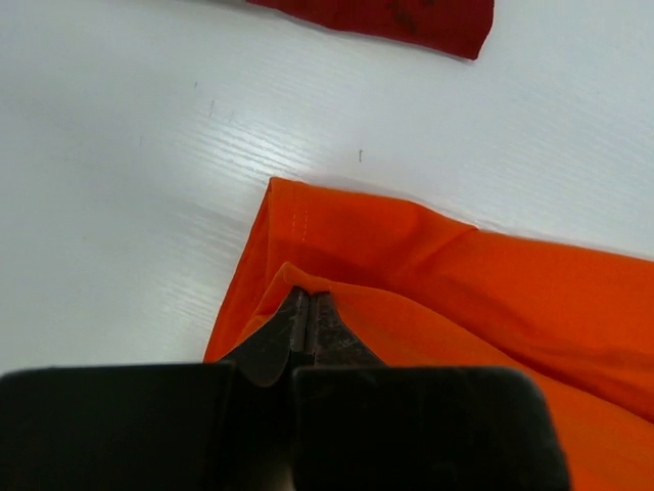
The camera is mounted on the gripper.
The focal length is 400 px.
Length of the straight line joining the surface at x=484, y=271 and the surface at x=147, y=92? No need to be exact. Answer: about 0.20 m
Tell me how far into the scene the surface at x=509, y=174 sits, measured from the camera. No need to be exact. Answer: about 0.21 m
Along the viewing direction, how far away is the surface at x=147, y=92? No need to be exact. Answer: about 0.21 m
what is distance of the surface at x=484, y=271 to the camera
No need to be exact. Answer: about 0.21 m
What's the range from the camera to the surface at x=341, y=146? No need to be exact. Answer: about 0.21 m
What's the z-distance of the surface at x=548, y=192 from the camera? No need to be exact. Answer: about 0.22 m
